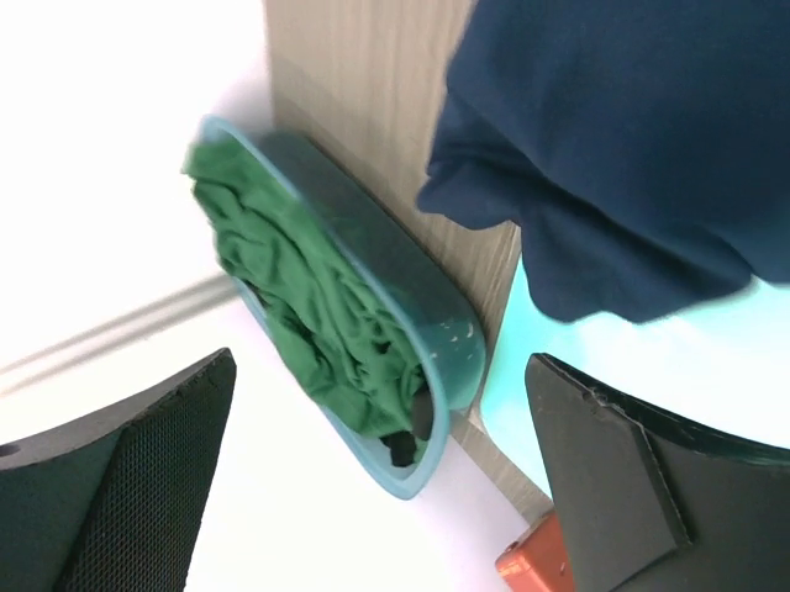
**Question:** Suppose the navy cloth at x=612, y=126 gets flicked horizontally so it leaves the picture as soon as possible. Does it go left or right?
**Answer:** right

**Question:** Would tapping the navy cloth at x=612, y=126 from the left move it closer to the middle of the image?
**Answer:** no

